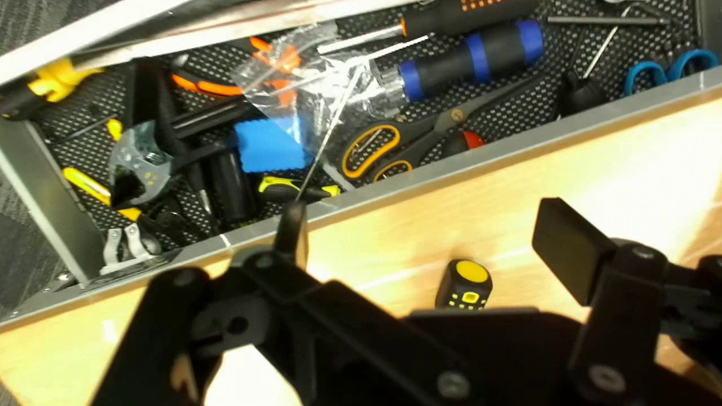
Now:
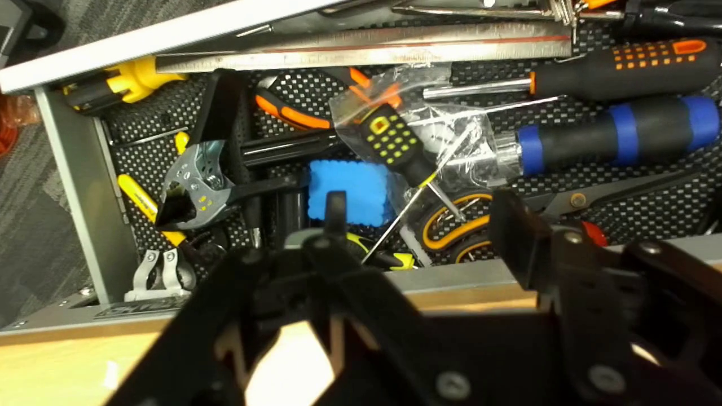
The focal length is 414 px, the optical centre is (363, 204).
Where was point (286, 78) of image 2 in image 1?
[196, 54]
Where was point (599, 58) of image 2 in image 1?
[450, 0]
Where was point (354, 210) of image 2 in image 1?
[281, 159]
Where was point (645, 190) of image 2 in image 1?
[507, 97]
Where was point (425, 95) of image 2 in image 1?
[320, 50]
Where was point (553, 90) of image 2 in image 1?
[420, 31]
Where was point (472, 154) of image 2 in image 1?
[366, 92]
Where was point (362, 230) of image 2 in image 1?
[293, 174]
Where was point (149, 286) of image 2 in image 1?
[119, 259]
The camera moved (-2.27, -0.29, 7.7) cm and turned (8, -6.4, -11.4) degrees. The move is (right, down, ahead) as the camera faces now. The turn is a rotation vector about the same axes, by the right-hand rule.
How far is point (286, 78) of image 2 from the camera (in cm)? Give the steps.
Same point in image 1: (196, 54)
Lens distortion: small
Without the rotation = (196, 54) rotated by (-8, 6.4, 11.4) degrees = (278, 97)
Parallax in y = 97 - 78 = 19 px
Pixels from centre = 97 - 204 = -107 px
Depth = (focal length * move down - pixels from centre * move ahead) / parallax = (414 * (-0.29) - (-107) * 7.7) / 19 = (-120.06 - (-823.9)) / 19 = 703.84 / 19 = 37.0 cm
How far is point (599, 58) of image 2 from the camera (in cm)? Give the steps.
Same point in image 1: (450, 0)
Lens distortion: small
Without the rotation = (450, 0) rotated by (-8, 6.4, 11.4) degrees = (526, 87)
Parallax in x = 526 - 599 = -73 px
Pixels from centre = 526 - 363 = 163 px
Depth = (focal length * move right - pixels from centre * move ahead) / parallax = (414 * (-2.27) - 163 * 7.7) / (-73) = (-939.78 - 1255.1) / (-73) = -2194.88 / (-73) = 30.1 cm
